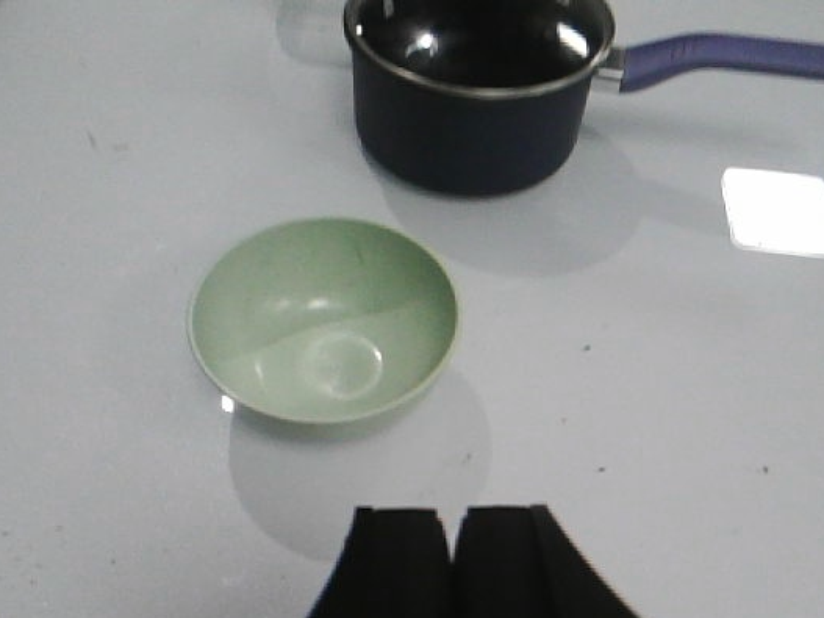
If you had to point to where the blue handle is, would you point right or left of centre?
right
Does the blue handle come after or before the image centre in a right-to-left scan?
before
